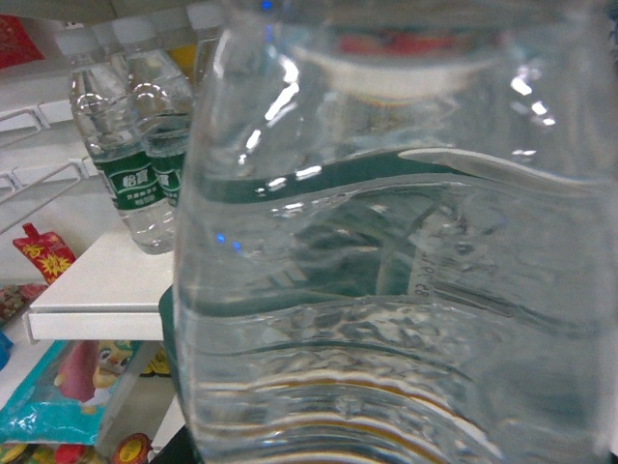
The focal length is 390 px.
<question>is the surface at (151, 235) nearer to camera compared to the surface at (130, 68)
Format: JSON</question>
<answer>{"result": false}</answer>
<question>The surface at (133, 371) and the surface at (80, 345): distance? [centimetres] Roughly is fine. Format: JSON</question>
<answer>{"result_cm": 10}</answer>
<question>Estimate depth: the surface at (54, 433). [centimetres] Roughly is fine. Format: JSON</question>
<answer>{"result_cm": 52}</answer>
